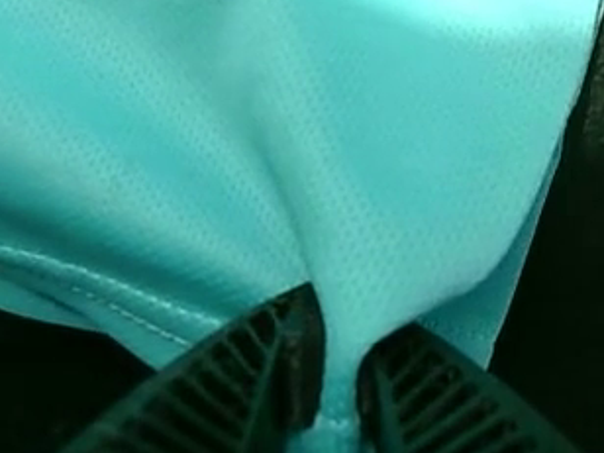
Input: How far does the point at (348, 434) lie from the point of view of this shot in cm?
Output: roughly 12.9 cm
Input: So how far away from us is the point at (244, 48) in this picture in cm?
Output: roughly 14.0 cm
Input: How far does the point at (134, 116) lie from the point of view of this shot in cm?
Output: roughly 14.5 cm
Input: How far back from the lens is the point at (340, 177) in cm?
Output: roughly 13.1 cm
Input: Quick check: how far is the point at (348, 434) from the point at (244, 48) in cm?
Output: roughly 6.1 cm
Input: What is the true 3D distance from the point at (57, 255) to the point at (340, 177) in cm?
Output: roughly 5.4 cm
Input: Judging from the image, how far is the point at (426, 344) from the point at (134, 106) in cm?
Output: roughly 6.1 cm
